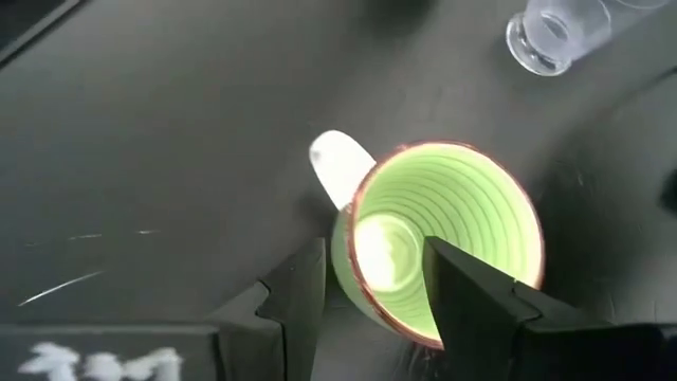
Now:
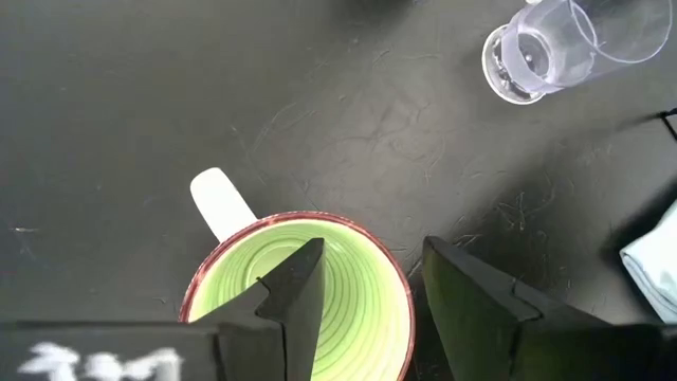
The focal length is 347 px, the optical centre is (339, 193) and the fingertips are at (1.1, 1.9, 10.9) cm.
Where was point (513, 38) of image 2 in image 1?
[535, 15]
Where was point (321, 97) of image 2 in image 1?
[377, 90]
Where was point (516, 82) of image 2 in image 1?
[545, 54]
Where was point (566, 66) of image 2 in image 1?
[585, 34]
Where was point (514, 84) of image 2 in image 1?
[543, 57]
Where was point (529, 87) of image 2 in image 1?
[557, 56]
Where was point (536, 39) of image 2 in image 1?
[550, 19]
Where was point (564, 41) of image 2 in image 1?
[579, 13]
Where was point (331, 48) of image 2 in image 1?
[370, 47]
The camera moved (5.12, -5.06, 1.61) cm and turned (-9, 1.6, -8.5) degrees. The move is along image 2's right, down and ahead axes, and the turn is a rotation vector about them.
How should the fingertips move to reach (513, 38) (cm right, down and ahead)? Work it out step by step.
Match in image 1: (535, 15)
Lens distortion: small
Without the rotation = (535, 15) rotated by (9, -1.6, 8.5) degrees = (570, -22)
Shift in y = -22 - 38 = -60 px
Pixels from centre = -22 - 193 = -215 px
Depth = (focal length * move down - pixels from centre * move ahead) / shift = (347 * (-5.06) - (-215) * 1.61) / (-60) = (-1755.82 - (-346.15)) / (-60) = -1409.67 / (-60) = 23.5 cm
Right of the camera: about 11.9 cm
Down from the camera: about -10.6 cm
Offset = (right, down, depth) - fingertips = (11.9, -10.6, 23.5) - (1.1, 1.9, 10.9) = (10.8, -12.5, 12.6) cm
If I closed now, would that point be between the fingertips? no
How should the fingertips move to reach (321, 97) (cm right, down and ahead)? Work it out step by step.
Match in image 1: (377, 90)
Lens distortion: small
Without the rotation = (377, 90) rotated by (9, -1.6, 8.5) degrees = (389, 35)
Shift in x = 389 - 321 = 68 px
Pixels from centre = 389 - 339 = 50 px
Depth = (focal length * move right - pixels from centre * move ahead) / shift = (347 * 5.12 - 50 * 1.61) / 68 = (1776.64 - 80.5) / 68 = 1696.14 / 68 = 24.9 cm
Right of the camera = (x - centre x) * depth / focal length = (321 - 339) * 24.9 / 347 = -1.3 cm
Down from the camera = (y - centre y) * depth / focal length = (97 - 193) * 24.9 / 347 = -6.9 cm
Offset = (right, down, depth) - fingertips = (-1.3, -6.9, 24.9) - (1.1, 1.9, 10.9) = (-2.4, -8.8, 14.0) cm
If I closed now, would that point be between the fingertips? no
